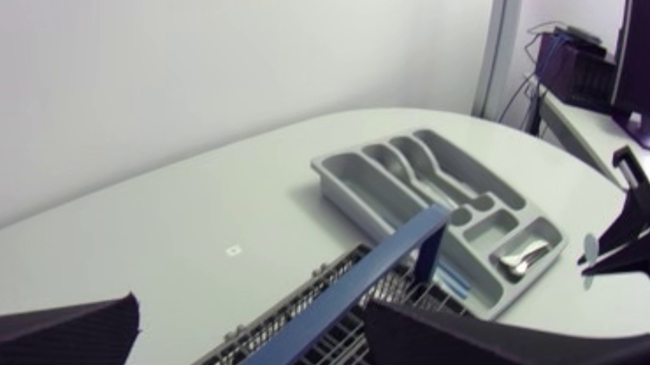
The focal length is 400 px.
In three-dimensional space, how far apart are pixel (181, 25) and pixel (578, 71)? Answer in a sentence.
The distance of pixel (181, 25) from pixel (578, 71) is about 122.3 cm.

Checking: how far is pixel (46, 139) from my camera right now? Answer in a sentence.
Relative to the camera, pixel (46, 139) sits at a depth of 52.3 cm.

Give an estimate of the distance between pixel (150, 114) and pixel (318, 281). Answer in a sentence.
As the crow flies, pixel (150, 114) to pixel (318, 281) is 46.7 cm.

